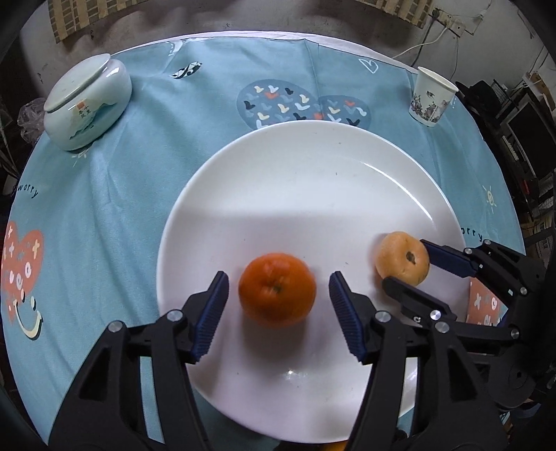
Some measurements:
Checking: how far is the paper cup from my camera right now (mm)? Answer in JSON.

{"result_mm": 209}

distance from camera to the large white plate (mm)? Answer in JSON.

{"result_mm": 178}

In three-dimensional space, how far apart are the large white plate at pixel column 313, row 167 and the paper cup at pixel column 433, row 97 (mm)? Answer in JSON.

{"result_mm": 237}

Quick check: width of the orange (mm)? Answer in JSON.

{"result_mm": 44}

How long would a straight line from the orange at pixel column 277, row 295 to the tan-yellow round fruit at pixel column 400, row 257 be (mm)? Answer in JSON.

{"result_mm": 91}

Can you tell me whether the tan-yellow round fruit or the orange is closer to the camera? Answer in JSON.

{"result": "orange"}

